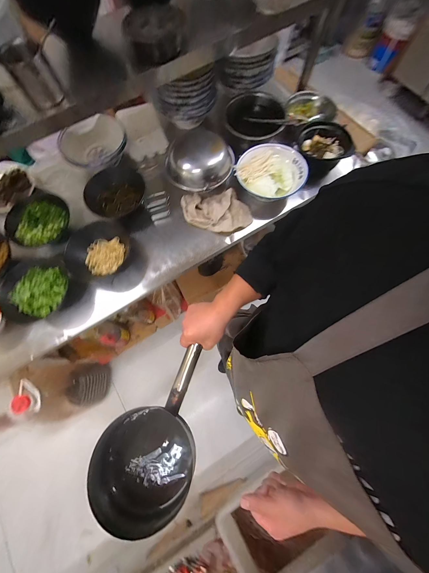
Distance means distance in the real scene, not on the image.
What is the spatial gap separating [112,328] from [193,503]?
1044 millimetres

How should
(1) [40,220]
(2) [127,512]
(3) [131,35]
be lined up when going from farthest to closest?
(1) [40,220] → (3) [131,35] → (2) [127,512]

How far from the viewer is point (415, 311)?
14.6cm

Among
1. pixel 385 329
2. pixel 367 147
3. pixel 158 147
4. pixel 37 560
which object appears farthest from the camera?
pixel 37 560

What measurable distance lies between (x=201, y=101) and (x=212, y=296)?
75.5 centimetres

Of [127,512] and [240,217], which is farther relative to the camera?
[240,217]

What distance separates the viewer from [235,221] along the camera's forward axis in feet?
2.310

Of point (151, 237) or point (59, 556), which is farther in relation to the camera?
point (59, 556)

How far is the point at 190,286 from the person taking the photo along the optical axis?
1063 mm

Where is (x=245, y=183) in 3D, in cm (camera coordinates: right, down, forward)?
(9.6, -32.3, 69.9)

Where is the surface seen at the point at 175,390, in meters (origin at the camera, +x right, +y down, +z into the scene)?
(-0.083, 0.217, 0.441)

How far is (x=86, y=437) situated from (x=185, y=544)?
94.9cm

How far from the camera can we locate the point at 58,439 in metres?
1.369

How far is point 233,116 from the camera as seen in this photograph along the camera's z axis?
2.585 feet

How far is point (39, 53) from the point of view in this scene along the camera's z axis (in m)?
0.451

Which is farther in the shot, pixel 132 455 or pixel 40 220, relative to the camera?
pixel 40 220

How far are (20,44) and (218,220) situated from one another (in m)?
0.550

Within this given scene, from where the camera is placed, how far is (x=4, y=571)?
42.71 inches

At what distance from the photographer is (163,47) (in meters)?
0.544

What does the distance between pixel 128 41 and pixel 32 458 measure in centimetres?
196.3

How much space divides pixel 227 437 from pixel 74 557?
39.06 inches

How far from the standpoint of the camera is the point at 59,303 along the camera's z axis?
607 mm

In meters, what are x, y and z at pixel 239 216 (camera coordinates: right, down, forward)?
(0.079, -0.220, 0.706)
